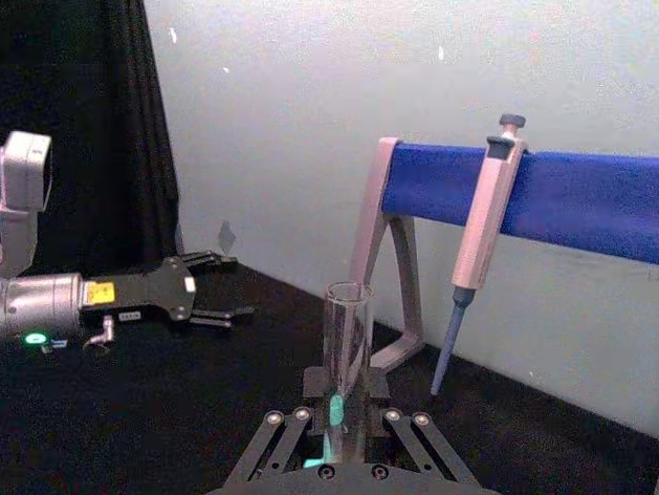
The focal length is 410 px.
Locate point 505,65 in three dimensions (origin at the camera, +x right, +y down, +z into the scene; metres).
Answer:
(0.180, -0.186, 0.422)

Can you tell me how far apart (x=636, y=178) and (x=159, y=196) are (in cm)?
93.2

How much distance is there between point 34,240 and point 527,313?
1.583ft

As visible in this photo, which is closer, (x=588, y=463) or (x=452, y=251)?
(x=588, y=463)

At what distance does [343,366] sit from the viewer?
0.137 meters

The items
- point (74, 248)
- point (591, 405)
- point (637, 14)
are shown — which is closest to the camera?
point (637, 14)

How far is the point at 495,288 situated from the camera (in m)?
0.486

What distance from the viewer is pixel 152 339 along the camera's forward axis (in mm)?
564

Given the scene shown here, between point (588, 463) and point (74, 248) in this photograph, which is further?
point (74, 248)

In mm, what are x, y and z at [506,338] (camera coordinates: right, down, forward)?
(210, 108, 489)

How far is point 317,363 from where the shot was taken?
52.1 cm

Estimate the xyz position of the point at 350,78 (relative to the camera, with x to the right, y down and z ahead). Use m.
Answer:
(0.029, -0.232, 0.564)

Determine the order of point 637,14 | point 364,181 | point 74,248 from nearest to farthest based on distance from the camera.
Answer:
point 637,14, point 364,181, point 74,248

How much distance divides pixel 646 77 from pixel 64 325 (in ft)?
1.763

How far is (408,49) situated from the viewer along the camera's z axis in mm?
493

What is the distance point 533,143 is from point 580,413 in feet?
0.935

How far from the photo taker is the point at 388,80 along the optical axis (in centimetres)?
52.3

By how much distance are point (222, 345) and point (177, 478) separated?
0.720ft

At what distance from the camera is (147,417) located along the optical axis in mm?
415

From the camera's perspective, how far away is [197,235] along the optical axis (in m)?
0.983

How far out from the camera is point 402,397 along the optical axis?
1.481 ft

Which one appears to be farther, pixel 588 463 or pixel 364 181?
pixel 364 181

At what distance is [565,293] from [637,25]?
0.816 ft
